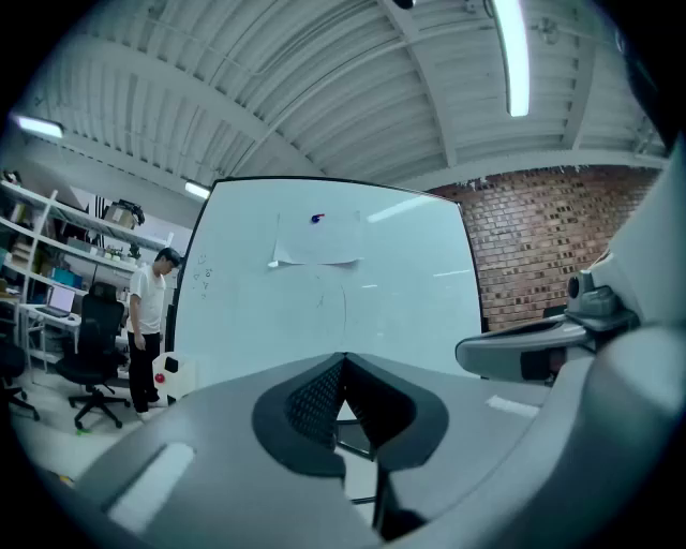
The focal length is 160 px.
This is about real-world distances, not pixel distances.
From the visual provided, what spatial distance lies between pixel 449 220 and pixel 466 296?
343 mm

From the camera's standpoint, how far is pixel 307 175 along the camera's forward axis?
183.4cm

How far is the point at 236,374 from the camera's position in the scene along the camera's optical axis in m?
0.385

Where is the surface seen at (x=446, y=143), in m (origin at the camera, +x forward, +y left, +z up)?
(1.178, -1.022, 1.286)

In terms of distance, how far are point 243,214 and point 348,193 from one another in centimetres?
40.6

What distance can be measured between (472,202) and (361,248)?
1494 millimetres

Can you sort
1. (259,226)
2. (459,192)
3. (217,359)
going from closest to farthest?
(217,359) → (259,226) → (459,192)

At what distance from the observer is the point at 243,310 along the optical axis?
439mm

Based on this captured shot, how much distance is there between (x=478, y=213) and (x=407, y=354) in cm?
150.6

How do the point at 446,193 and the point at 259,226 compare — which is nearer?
the point at 259,226

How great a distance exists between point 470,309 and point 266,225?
82.5cm

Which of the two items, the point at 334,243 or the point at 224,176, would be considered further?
the point at 224,176

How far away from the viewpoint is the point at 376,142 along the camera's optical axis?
1463 millimetres

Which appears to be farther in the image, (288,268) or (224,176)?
(224,176)

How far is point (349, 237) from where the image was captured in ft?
1.777

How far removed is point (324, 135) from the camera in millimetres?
1414

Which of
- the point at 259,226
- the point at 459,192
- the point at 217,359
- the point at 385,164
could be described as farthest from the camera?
the point at 385,164

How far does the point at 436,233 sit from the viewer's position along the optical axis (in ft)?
1.975

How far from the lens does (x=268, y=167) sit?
174.3 cm

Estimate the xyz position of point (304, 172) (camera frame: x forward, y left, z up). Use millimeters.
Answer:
(1792, 471, 1255)

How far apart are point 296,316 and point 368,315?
0.214 metres

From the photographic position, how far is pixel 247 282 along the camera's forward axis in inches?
18.17

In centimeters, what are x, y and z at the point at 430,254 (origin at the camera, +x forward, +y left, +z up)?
(56.9, -33.2, 7.0)
